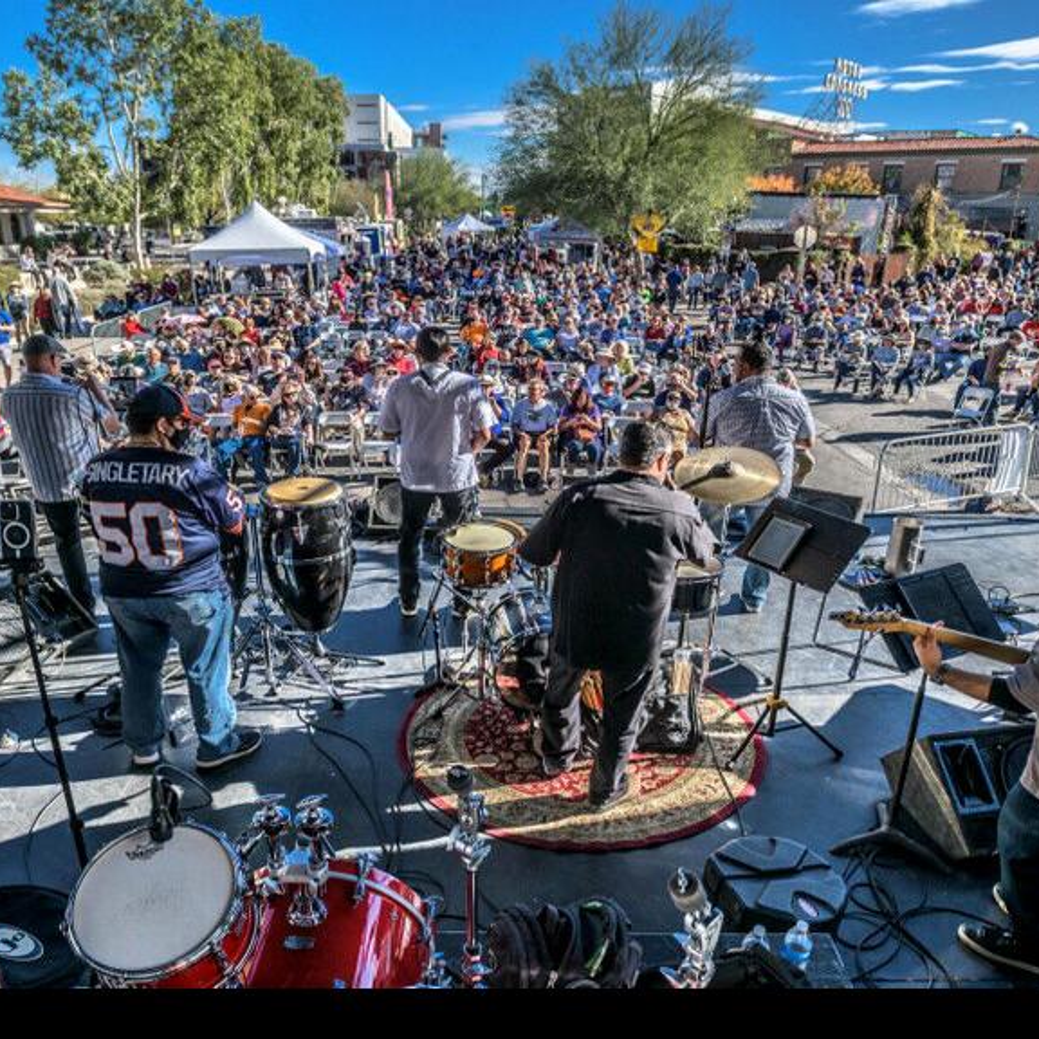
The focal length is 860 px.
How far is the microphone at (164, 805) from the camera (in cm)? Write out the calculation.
Edge pixels: (161, 769), (158, 843)
Actual size across the view ≈ 22.0 cm
Size in the image = √((161 - 158)² + (843 - 769)²) = 74 px
Distance from the camera = focal length × actual size / size in the image = 860 × 22.0 / 74 = 255.7 cm
